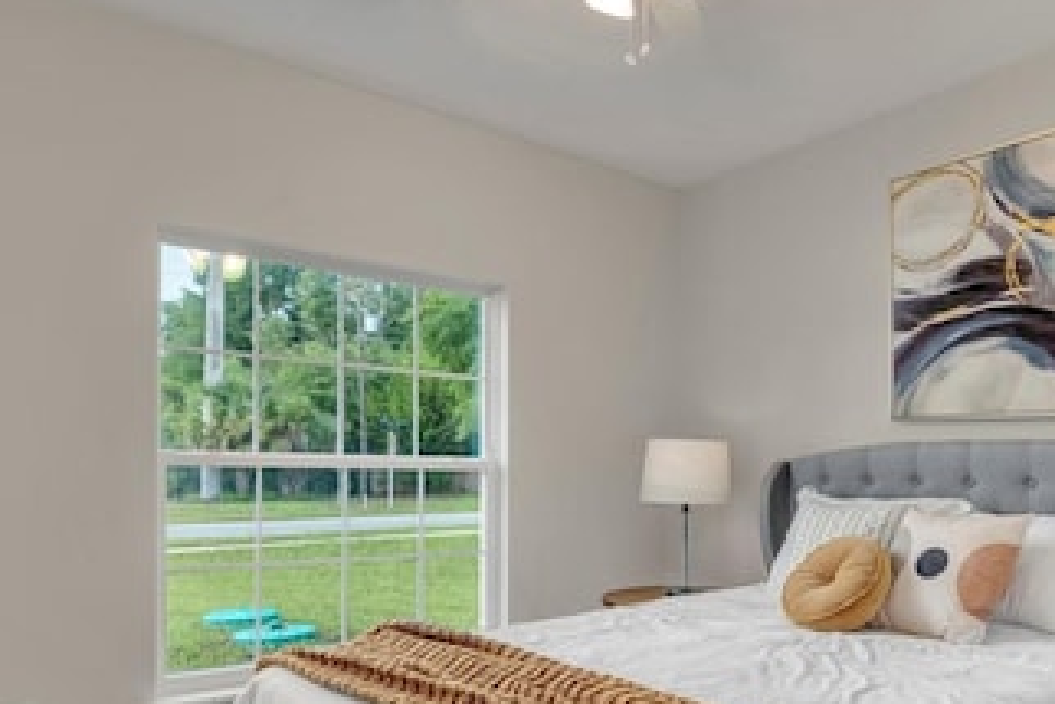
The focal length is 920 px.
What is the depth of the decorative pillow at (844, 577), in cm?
256.1
